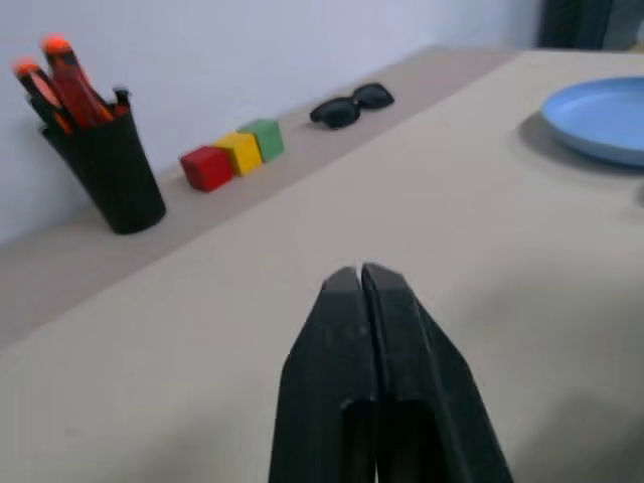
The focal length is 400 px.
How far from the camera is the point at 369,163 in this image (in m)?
0.45

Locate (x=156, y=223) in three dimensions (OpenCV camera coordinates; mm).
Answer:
(-178, -21, 428)

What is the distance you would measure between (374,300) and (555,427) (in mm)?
174

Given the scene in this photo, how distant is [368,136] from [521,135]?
179 millimetres

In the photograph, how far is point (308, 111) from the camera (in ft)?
2.05

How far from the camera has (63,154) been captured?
1.209 ft

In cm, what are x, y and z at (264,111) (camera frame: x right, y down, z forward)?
(-8.6, -20.1, 60.3)

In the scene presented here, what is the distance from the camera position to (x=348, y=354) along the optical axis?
0.06 m

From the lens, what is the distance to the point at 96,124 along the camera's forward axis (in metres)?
0.36

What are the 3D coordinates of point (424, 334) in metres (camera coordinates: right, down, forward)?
(0.017, 0.015, 0.067)

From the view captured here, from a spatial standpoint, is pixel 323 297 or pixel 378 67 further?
pixel 378 67

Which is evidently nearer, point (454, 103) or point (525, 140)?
point (525, 140)

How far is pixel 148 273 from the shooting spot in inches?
14.01

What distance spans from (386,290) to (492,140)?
0.42 m

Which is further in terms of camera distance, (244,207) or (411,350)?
(244,207)

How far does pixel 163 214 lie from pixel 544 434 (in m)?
0.40

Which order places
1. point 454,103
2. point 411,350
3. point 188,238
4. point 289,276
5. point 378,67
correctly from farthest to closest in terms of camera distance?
point 378,67
point 454,103
point 188,238
point 289,276
point 411,350

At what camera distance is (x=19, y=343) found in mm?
307

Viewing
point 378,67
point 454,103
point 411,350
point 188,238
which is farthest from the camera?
point 378,67

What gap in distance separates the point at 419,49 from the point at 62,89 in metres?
0.66

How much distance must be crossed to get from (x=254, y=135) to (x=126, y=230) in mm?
185

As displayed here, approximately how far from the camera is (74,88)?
34.0 cm

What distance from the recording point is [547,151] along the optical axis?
0.40m
